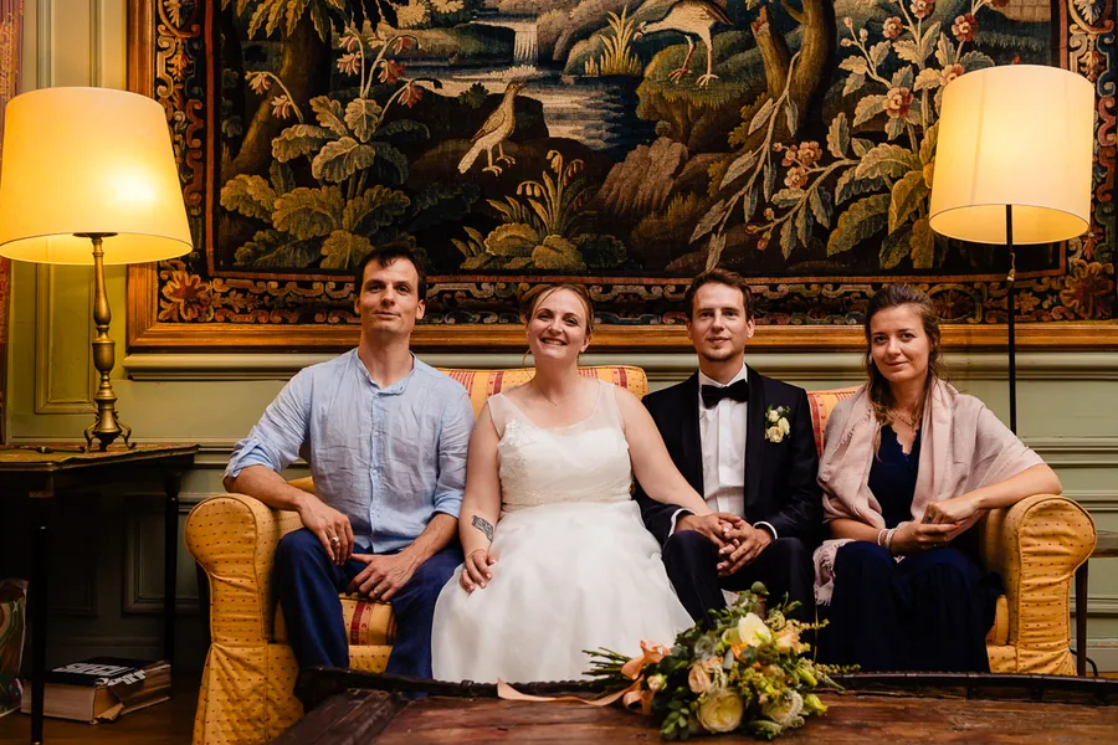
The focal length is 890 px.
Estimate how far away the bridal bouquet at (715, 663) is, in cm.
136.9
